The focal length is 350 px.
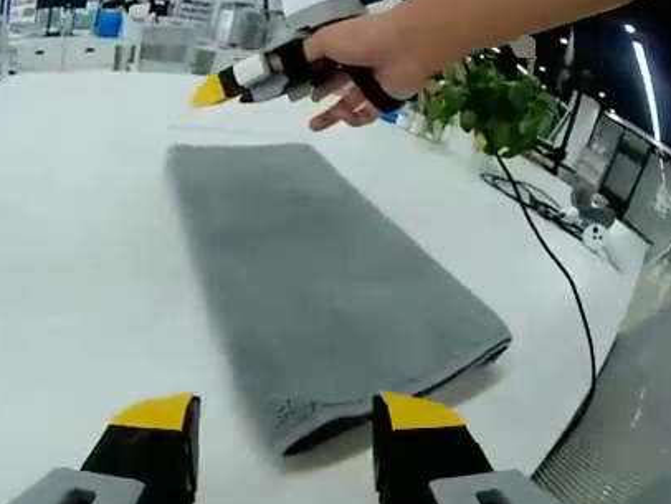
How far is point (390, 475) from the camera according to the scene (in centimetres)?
7.4

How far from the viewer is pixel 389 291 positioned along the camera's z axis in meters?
0.274

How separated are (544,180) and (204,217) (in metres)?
1.413

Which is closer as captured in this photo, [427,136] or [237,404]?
[237,404]

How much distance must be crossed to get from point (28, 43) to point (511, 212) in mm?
3022

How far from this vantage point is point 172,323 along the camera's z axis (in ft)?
0.603

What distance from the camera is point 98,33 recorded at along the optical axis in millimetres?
2199

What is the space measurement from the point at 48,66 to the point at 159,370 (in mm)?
2749

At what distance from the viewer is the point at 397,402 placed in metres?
0.105

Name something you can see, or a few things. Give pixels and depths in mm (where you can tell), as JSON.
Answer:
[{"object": "black cable", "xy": [559, 265]}, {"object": "grey towel", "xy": [321, 280], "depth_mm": 264}, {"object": "potted green plant", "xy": [494, 93], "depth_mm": 752}]

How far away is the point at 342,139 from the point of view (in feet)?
2.199

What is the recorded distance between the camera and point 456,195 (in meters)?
0.579

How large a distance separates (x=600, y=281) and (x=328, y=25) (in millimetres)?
588

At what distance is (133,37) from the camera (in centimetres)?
201.0

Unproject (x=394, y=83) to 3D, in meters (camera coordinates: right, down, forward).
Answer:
(0.049, -0.132, 0.253)

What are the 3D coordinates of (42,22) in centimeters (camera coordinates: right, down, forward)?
(-430.7, -346.4, 297.5)

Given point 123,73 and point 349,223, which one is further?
point 123,73

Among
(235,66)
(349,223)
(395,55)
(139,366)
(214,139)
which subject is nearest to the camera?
(139,366)
